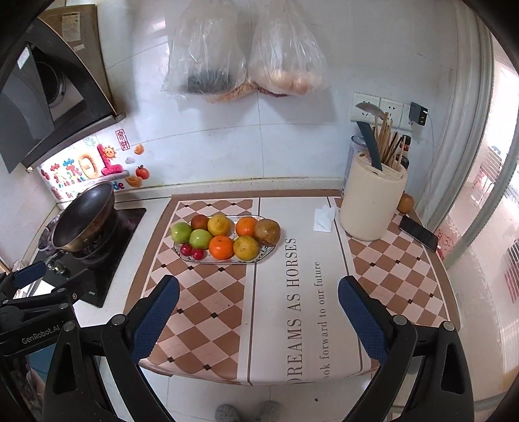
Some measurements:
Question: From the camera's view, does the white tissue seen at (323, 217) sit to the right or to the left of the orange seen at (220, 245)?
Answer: right

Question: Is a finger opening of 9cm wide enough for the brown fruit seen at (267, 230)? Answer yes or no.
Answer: yes

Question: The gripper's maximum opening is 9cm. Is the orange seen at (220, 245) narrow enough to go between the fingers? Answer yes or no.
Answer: yes

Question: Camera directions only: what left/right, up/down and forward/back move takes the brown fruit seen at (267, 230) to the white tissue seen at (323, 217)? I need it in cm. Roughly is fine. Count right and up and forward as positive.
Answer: [16, 3, 9]

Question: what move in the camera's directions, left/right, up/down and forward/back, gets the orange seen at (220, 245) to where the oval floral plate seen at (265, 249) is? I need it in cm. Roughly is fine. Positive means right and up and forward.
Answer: [11, -1, 3]

